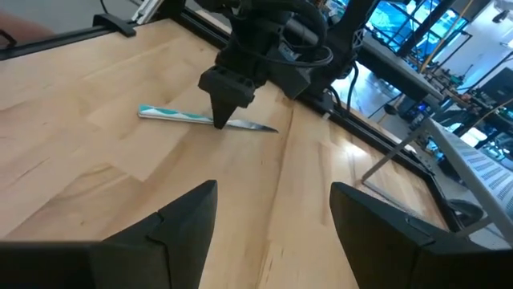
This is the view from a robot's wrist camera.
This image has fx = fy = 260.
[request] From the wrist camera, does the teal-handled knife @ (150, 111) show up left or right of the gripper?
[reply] left
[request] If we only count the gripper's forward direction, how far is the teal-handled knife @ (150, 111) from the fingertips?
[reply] about 22.3 centimetres
